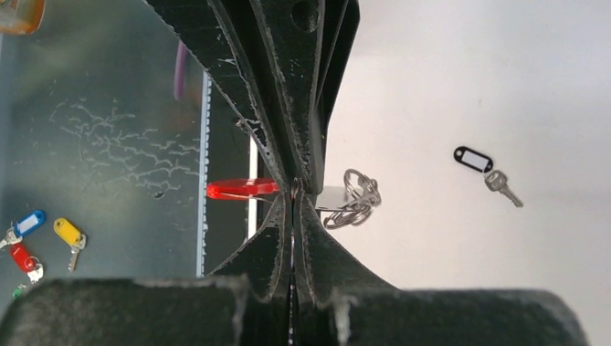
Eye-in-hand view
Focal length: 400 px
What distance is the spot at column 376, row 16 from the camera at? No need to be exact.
53cm.
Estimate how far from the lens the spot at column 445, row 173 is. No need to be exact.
50cm.
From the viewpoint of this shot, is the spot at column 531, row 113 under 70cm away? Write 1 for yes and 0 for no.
1
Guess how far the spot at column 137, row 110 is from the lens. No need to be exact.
55cm.
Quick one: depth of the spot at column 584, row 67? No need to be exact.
49cm.
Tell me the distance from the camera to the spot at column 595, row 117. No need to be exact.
48cm.
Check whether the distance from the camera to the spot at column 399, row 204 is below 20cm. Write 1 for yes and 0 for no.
0
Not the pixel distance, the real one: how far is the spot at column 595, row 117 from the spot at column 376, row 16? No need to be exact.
30cm.
